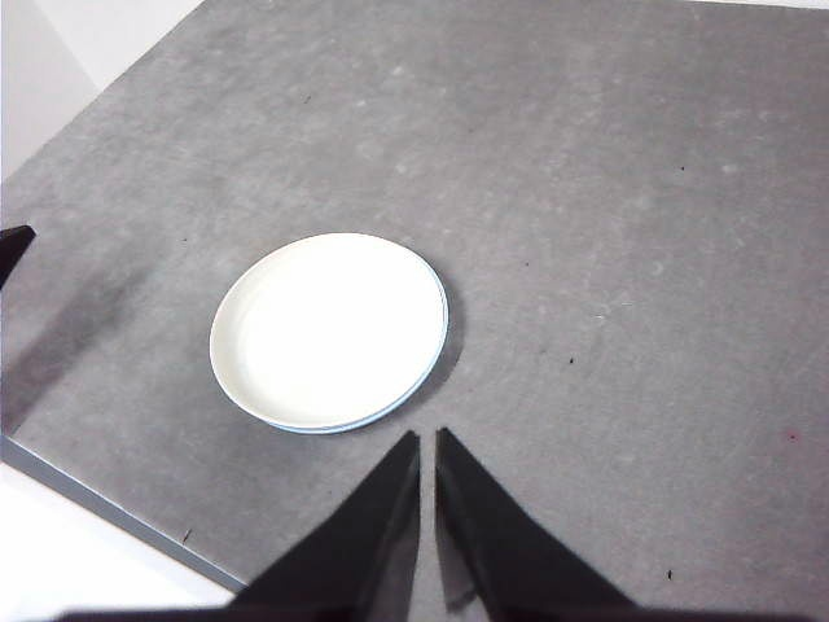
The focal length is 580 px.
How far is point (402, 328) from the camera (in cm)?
50.5
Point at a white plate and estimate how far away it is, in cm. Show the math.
Position in the image: (329, 331)
Edge pixels: (211, 333), (446, 333)
Size in the image = 446 − 211 = 235 px
Actual size ≈ 21.3 cm
Depth = focal length × actual size / size in the image = 580 × 21.3 / 235 = 52.6 cm
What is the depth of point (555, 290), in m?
0.51
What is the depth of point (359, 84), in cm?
73.4
